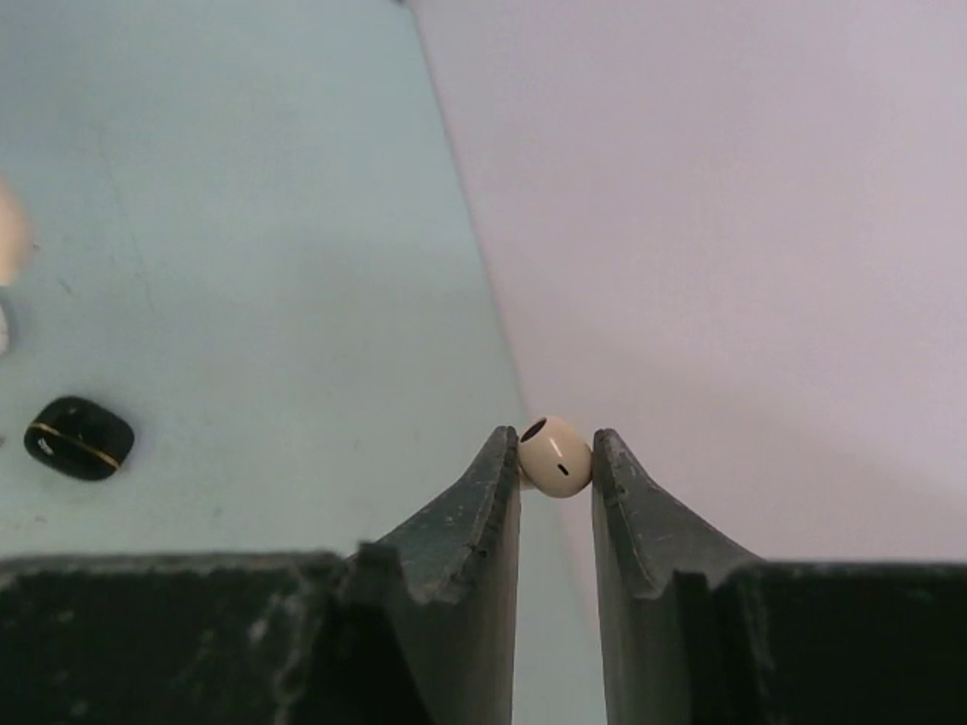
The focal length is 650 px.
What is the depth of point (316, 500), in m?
0.526
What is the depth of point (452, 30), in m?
0.795
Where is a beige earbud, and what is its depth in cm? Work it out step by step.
Position in the image: (553, 458)
Endpoints: (554, 417), (554, 497)
Size in pixels = 497 − 417 = 80 px
Actual size ≈ 1.7 cm
Depth = focal length × actual size ÷ size in pixels = 650 × 1.7 ÷ 80 = 13.8 cm
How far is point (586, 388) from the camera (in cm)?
73.9
